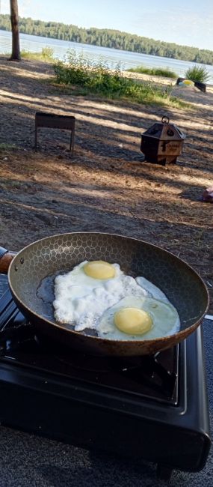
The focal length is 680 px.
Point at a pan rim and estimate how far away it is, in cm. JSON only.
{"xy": [100, 339], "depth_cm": 82.0}
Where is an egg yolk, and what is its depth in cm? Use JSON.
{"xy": [133, 321], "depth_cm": 89.4}
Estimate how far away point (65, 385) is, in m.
0.855
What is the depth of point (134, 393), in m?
0.856
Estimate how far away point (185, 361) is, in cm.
92.9
